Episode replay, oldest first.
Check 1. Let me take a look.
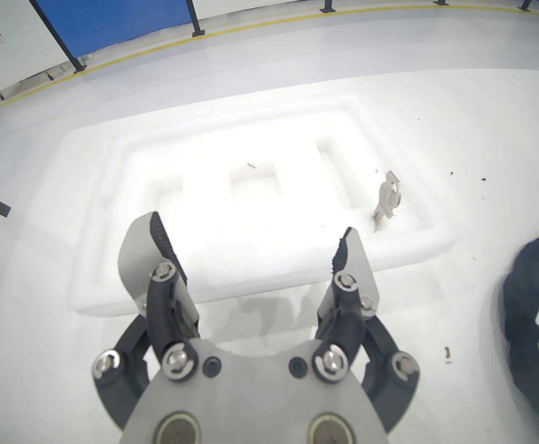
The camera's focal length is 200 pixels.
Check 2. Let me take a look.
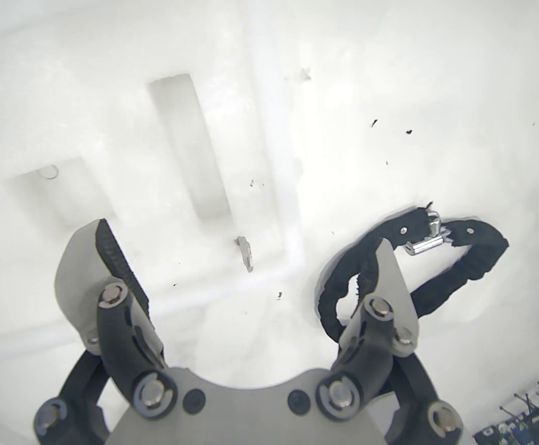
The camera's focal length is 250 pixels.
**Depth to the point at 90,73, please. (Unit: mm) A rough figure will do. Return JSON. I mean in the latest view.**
{"estimate_mm": 135}

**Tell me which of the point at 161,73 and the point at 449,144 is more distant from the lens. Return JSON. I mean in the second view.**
{"estimate": "point at 449,144"}

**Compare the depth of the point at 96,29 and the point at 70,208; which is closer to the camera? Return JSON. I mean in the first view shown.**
{"estimate": "point at 70,208"}

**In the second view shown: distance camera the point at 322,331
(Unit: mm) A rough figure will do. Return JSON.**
{"estimate_mm": 330}

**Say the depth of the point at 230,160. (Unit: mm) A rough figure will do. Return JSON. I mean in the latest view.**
{"estimate_mm": 184}

